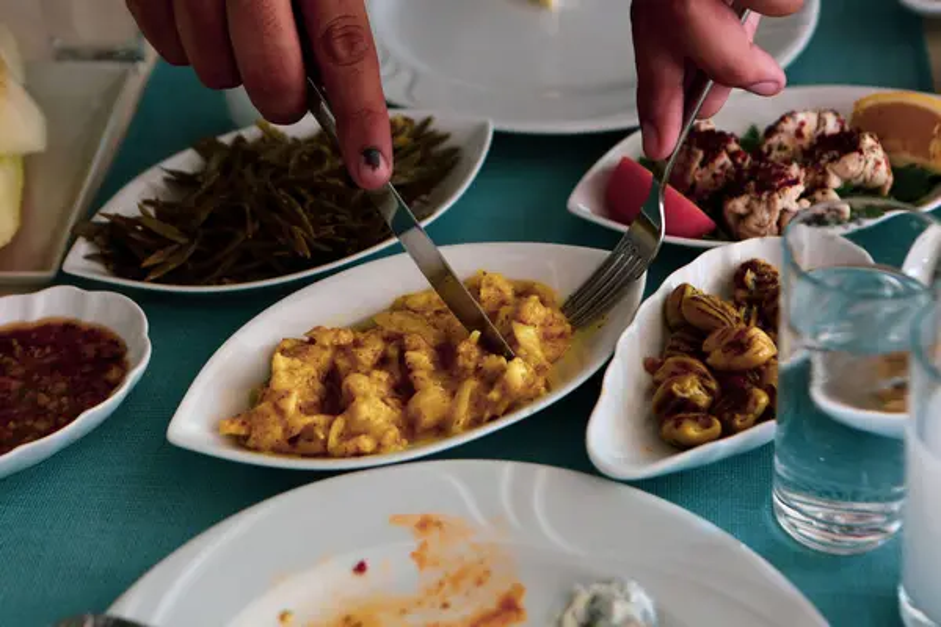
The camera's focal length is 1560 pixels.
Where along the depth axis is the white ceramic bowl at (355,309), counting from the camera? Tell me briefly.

Depth: 73.8 cm.

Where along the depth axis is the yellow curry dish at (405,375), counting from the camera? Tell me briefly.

Depth: 68.5 cm.

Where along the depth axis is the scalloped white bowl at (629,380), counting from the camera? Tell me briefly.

Depth: 66.3 cm.

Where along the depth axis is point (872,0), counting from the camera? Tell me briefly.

Depth: 94.8 cm.

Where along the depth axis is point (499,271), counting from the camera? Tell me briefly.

Depth: 74.4 cm.

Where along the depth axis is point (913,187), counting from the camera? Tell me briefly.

Depth: 76.0 cm.

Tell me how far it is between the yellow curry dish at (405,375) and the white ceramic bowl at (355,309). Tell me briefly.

It comes to 6.5 cm.

